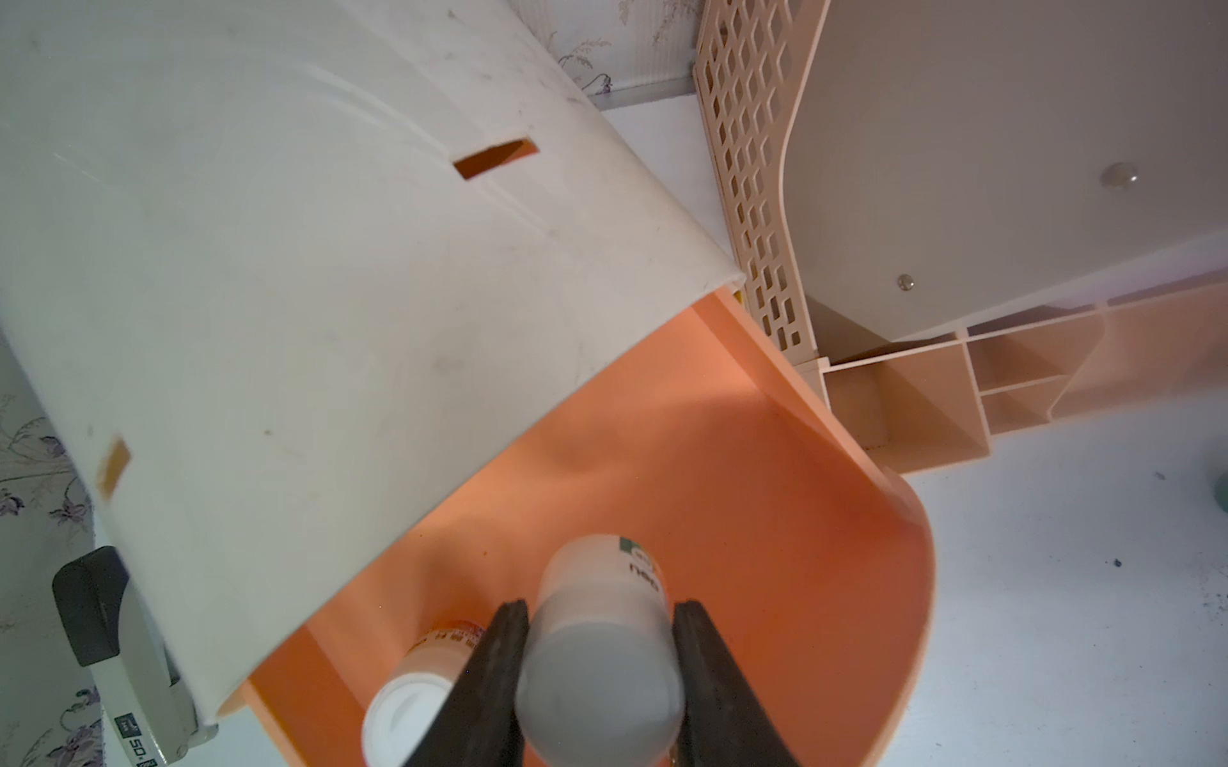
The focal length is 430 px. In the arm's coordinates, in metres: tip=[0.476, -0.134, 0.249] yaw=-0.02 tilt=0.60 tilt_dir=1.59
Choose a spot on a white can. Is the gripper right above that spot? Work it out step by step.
White can: pixel (407, 704)
Spot straight below the gripper: (606, 621)
Offset right in the picture ≈ -0.056 m
Offset up in the picture ≈ -0.032 m
Picture right, in the arm's axes = (cos(yaw), sin(yaw)) = (cos(-0.02), sin(-0.02)) = (1.000, -0.020)
Picture up, in the arm's axes = (-sin(yaw), cos(yaw)) = (0.020, 1.000)
Move = offset right · picture right + offset up · picture up = -0.056 · (1.000, -0.020) + (-0.032) · (0.020, 1.000) = (-0.057, -0.031) m
Goal = tip + move = (0.476, -0.134) + (-0.057, -0.031) = (0.419, -0.165) m
Distance to move = √((-0.057)² + (-0.031)²) = 0.065 m
Lined up (within 0.02 m)? 0.065 ≥ 0.02, so no
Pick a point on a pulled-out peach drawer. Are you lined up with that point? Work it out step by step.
Pulled-out peach drawer: pixel (697, 456)
Spot straight below the gripper: (606, 621)
Offset right in the picture ≈ 0.032 m
Offset up in the picture ≈ 0.031 m
Picture right, in the arm's axes = (cos(yaw), sin(yaw)) = (cos(-0.02), sin(-0.02)) = (1.000, -0.020)
Picture up, in the arm's axes = (-sin(yaw), cos(yaw)) = (0.020, 1.000)
Move = offset right · picture right + offset up · picture up = 0.032 · (1.000, -0.020) + 0.031 · (0.020, 1.000) = (0.033, 0.030) m
Goal = tip + move = (0.476, -0.134) + (0.033, 0.030) = (0.509, -0.104) m
Distance to move = √(0.033² + 0.030²) = 0.045 m
Lined up (within 0.02 m)? 0.045 ≥ 0.02, so no
